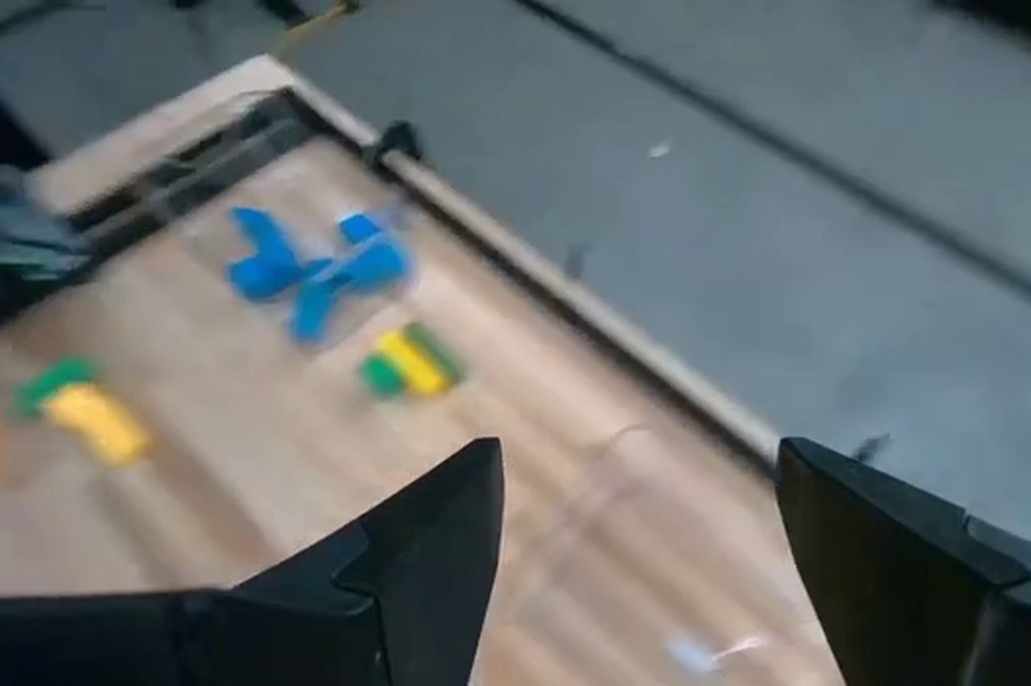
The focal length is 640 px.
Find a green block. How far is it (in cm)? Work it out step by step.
Location: (377, 371)
Edges: (364, 360), (399, 395)
Size in pixels = √((399 − 364)² + (395 − 360)²) = 49 px
Real size ≈ 4.5 cm
Depth = focal length × real size ÷ size in pixels = 640 × 4.5 ÷ 49 = 58.8 cm
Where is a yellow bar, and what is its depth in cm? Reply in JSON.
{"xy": [422, 373], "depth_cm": 59.9}
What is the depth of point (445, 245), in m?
0.698
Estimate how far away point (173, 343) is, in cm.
63.3
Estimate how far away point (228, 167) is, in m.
0.733
